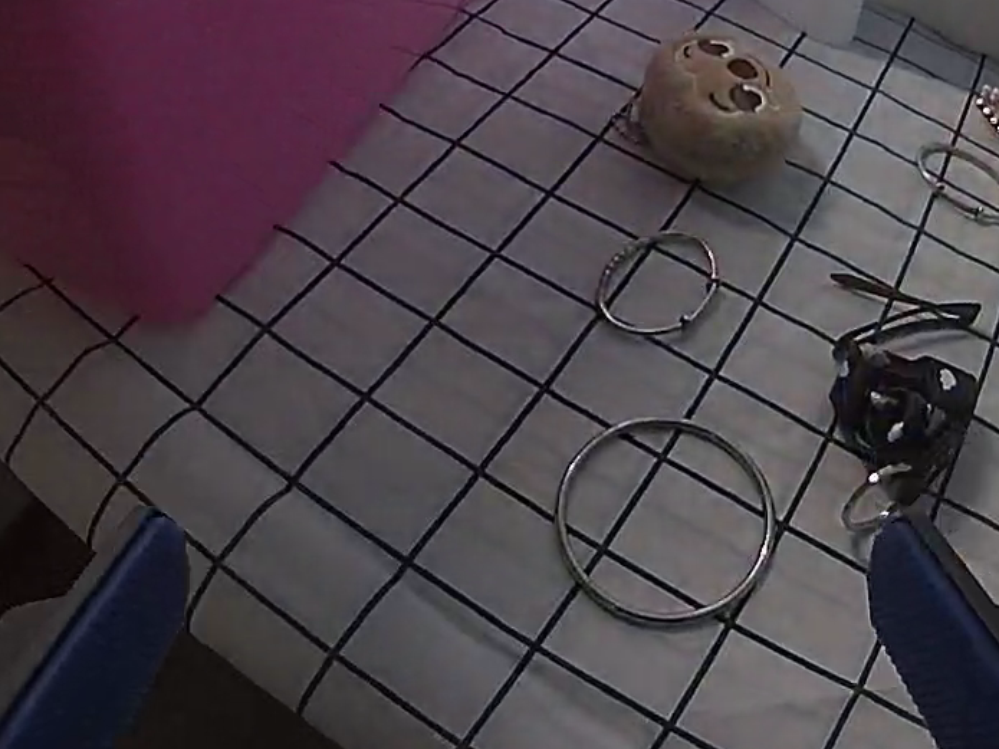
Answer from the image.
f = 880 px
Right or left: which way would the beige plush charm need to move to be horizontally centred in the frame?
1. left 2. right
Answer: 1. left
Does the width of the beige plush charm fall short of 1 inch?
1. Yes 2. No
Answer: 2. No
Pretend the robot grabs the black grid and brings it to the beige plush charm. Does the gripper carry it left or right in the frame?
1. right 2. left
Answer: 1. right
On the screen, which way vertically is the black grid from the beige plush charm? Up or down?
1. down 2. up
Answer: 1. down
